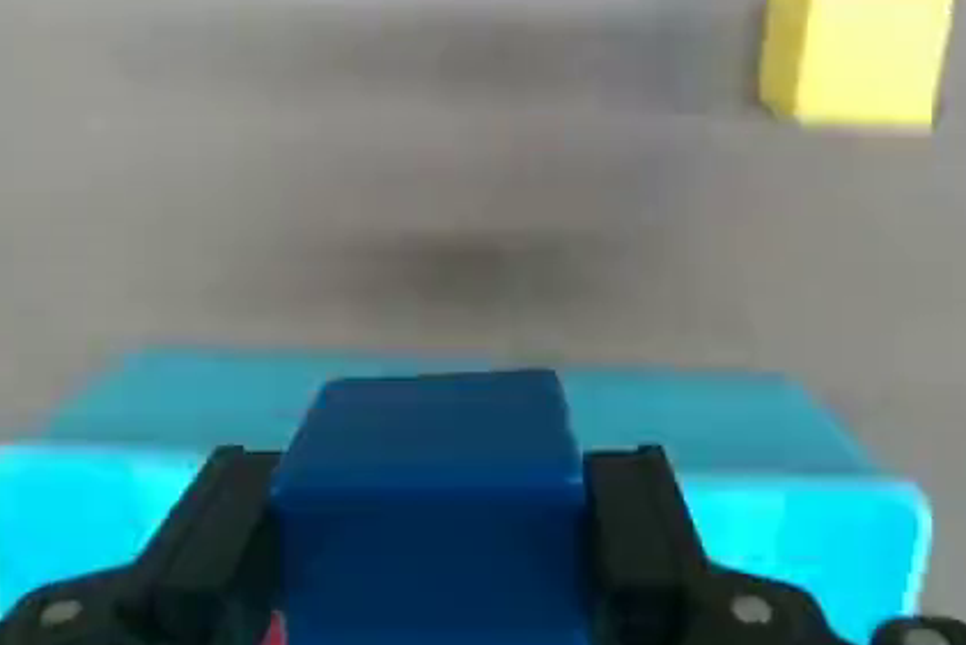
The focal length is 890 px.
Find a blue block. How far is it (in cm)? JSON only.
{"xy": [427, 496], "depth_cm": 12.2}
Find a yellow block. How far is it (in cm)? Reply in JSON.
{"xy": [854, 37], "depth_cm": 30.5}
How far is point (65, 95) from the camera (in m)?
0.352
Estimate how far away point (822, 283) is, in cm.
37.9
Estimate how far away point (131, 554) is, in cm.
40.7
